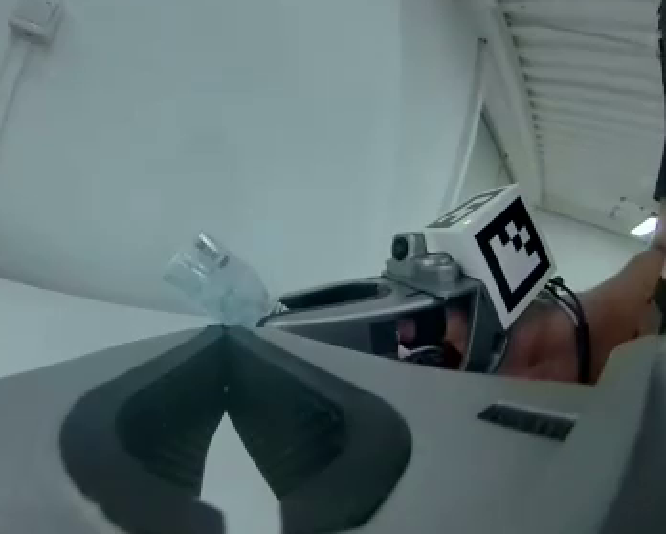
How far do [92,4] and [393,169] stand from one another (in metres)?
1.159

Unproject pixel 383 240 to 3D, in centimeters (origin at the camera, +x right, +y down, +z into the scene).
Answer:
(22.6, -11.4, 135.8)

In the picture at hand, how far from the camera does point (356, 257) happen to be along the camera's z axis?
1247mm

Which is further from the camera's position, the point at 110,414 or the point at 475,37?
the point at 475,37

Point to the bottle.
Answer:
(213, 274)

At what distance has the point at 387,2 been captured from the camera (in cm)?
82.6

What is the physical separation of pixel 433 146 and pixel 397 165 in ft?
1.169

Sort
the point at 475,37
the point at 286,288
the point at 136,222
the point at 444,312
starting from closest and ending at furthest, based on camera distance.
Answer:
the point at 444,312
the point at 136,222
the point at 286,288
the point at 475,37

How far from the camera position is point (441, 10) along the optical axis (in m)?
1.103

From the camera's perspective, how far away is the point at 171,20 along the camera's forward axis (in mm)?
387

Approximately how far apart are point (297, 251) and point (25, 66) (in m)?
0.895

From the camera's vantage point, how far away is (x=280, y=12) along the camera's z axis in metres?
0.558

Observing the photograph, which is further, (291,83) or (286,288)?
(286,288)

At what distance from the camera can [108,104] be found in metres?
0.382

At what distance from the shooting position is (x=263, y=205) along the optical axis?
784 millimetres

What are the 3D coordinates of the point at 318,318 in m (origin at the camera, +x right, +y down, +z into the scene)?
(-0.008, 0.030, 0.176)

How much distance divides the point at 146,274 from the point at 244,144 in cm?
41.7

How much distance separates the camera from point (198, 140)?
561 mm
